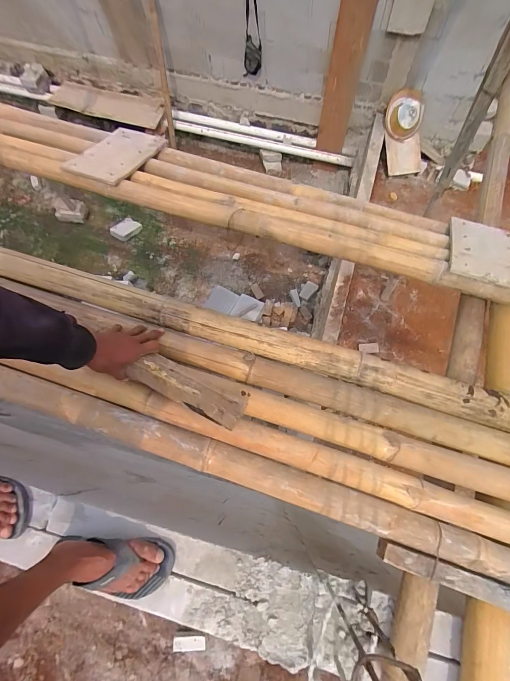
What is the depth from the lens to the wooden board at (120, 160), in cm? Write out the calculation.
Edge pixels: (62, 168), (165, 140)
Actual span across the view ≈ 30.9 cm
Apparent span = sqrt((165 - 62)^2 + (168 - 140)^2) = 107 px
Focal length ≈ 330 px
Distance = focal length * actual span / apparent span = 330 * 30.9 / 107 = 95.3 cm
